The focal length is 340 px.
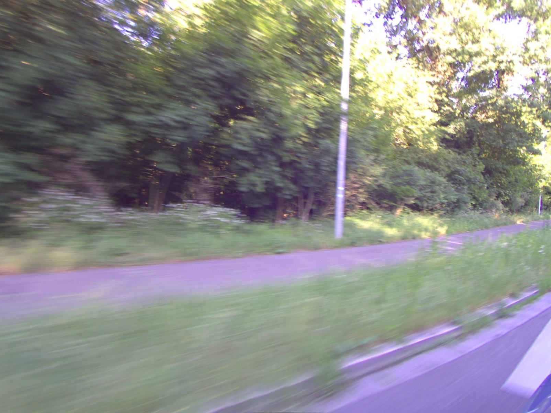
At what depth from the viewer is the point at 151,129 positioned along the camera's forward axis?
7522mm

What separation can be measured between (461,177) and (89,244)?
18.7 meters

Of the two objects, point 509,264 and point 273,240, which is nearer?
point 509,264

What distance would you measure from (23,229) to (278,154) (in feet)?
20.5

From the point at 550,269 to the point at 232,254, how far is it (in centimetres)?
640

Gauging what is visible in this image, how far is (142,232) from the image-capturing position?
8.20m

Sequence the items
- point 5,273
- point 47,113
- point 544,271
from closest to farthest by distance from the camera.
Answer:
point 5,273 → point 544,271 → point 47,113

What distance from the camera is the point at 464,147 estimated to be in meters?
22.6

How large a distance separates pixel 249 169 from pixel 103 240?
4126mm

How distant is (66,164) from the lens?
27.9 feet

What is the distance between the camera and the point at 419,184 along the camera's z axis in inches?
577

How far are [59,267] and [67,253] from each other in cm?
36

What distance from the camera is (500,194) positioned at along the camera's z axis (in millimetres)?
25516

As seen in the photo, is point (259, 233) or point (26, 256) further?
point (259, 233)

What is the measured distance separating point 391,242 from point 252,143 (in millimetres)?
5249

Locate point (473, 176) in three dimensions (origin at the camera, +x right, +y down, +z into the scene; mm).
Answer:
(11104, -1639, 18800)

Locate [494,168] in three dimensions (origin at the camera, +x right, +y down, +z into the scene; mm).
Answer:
(16938, -2837, 25826)

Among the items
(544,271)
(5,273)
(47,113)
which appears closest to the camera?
(5,273)

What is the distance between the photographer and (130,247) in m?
7.18

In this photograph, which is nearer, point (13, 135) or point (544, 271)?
point (544, 271)

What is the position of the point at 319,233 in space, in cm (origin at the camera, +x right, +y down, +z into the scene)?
(114, 68, 889)

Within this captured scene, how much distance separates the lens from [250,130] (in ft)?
28.5

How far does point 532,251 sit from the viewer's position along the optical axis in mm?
7331
